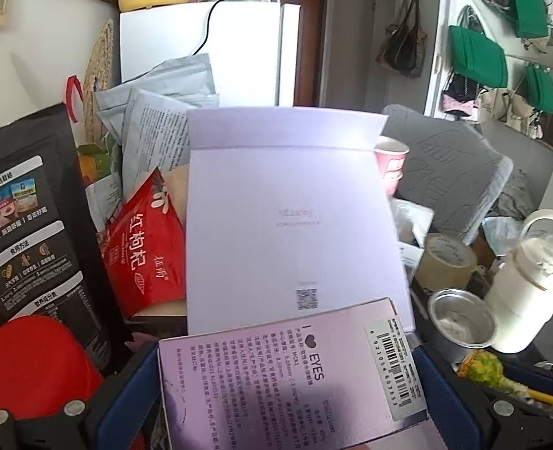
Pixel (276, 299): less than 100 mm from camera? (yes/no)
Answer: no
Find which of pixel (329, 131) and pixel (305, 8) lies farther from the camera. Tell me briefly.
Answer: pixel (305, 8)
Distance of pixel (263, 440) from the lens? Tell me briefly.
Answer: Pixel (263, 440) sits about 77 mm away.
